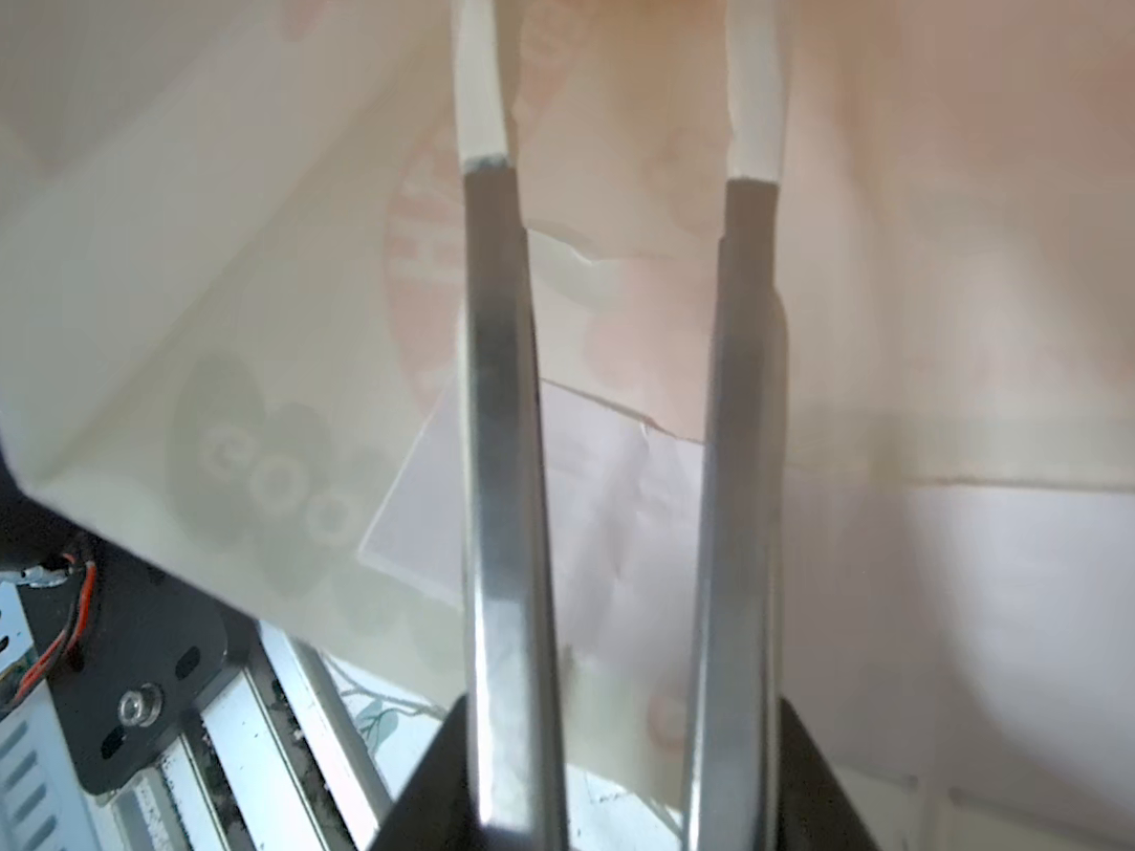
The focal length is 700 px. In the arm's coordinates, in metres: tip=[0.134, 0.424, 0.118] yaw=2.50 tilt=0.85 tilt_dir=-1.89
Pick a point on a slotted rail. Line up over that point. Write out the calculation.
Slotted rail: pixel (28, 811)
Spot straight below the gripper: (618, 736)
Error right in the image ~ -0.246 m
Error up in the image ~ -0.047 m
Image right, in the arm's axes = (cos(yaw), sin(yaw)) = (cos(2.50), sin(2.50)) = (-0.801, 0.598)
Image up, in the arm's axes = (-sin(yaw), cos(yaw)) = (-0.598, -0.801)
Move = error right * image right + error up * image up = -0.246 * (-0.801, 0.598) + (-0.047) * (-0.598, -0.801) = (0.225, -0.109) m
Target = tip + move = (0.134, 0.424) + (0.225, -0.109) = (0.359, 0.315) m
Length of the move = sqrt(0.225**2 + (-0.109)**2) = 0.250 m
Already lined up (within 0.02 m)? 0.250 >= 0.02, so no
